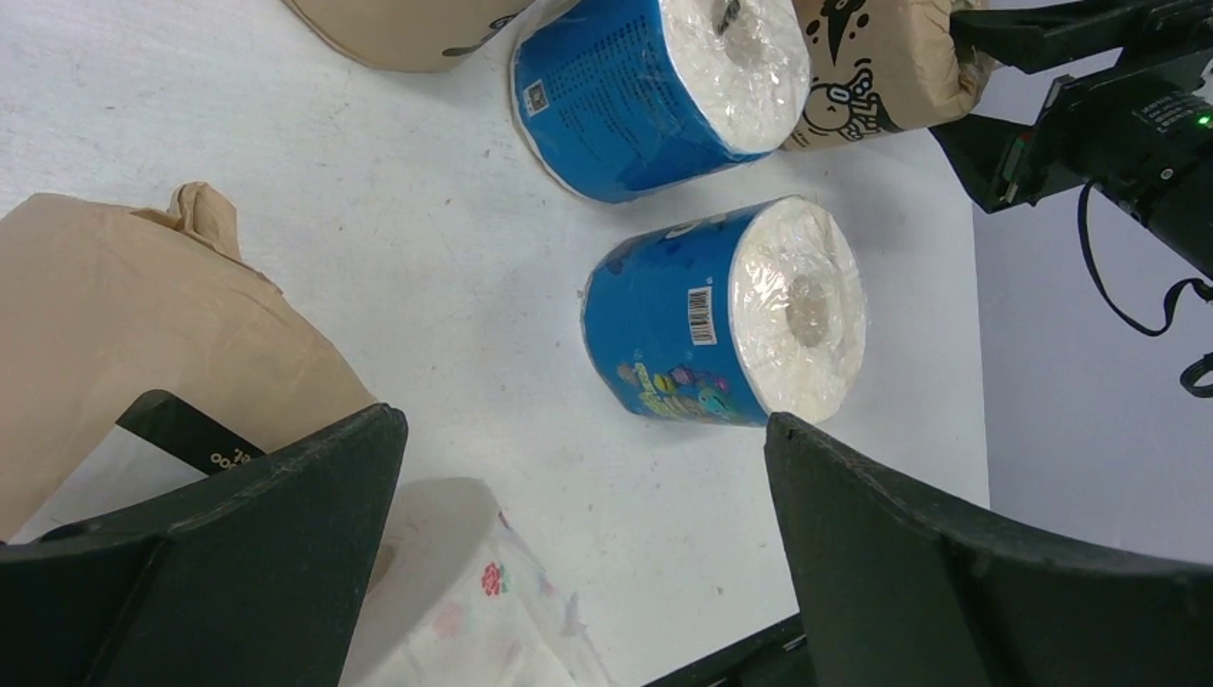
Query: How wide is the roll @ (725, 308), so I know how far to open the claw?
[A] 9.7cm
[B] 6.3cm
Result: [A] 9.7cm
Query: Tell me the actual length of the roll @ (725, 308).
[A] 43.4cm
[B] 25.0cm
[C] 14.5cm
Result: [C] 14.5cm
